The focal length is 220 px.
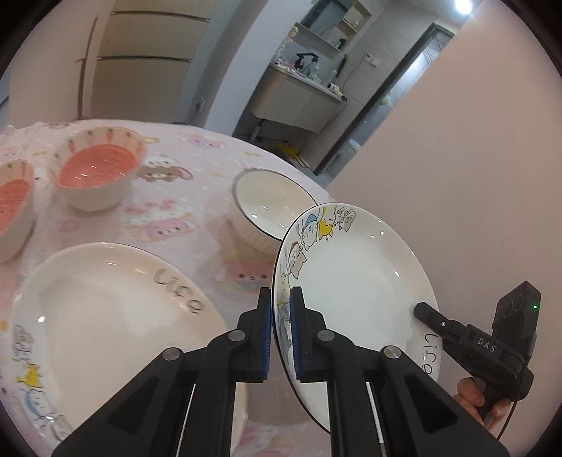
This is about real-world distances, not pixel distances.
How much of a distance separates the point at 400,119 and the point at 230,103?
1.148 meters

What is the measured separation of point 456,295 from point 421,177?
1.029 feet

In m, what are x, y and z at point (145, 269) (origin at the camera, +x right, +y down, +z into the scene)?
(-0.113, 0.027, 0.154)

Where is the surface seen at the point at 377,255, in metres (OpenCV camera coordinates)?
(0.104, 0.019, 0.215)

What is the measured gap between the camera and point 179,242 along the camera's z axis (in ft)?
0.722

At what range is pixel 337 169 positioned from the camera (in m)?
2.345

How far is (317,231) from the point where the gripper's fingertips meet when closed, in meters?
0.069

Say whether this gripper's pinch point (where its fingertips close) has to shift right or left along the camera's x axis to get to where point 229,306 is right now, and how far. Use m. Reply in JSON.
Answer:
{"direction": "left", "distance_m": 0.051}

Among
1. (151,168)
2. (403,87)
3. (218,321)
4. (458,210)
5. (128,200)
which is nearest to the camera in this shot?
(218,321)

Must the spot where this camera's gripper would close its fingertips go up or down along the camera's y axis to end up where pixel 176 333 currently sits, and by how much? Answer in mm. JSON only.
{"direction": "down", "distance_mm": 47}

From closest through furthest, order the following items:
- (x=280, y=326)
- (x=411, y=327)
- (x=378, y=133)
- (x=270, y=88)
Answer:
(x=280, y=326) < (x=411, y=327) < (x=378, y=133) < (x=270, y=88)

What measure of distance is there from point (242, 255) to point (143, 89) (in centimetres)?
112.9

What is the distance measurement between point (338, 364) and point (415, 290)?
0.197 meters

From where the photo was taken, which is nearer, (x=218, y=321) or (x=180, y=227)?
(x=218, y=321)

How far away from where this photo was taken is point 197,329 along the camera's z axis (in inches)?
6.25

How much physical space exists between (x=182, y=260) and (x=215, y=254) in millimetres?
40

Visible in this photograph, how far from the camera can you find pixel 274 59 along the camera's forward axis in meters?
1.094

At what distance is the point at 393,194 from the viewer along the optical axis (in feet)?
1.634

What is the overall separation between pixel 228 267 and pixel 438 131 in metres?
0.535

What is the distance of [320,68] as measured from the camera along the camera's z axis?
1573 millimetres

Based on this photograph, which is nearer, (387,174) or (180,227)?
(180,227)

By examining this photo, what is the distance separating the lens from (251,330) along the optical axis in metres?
0.084

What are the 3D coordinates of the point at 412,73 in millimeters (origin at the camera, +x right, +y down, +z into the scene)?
(1837, -2291, 1924)

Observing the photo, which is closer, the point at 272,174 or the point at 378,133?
the point at 272,174

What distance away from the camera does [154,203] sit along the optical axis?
0.231 m

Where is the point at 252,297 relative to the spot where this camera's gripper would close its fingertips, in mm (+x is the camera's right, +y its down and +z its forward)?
(-30, 30, 95)

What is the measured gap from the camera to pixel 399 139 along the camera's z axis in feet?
1.472
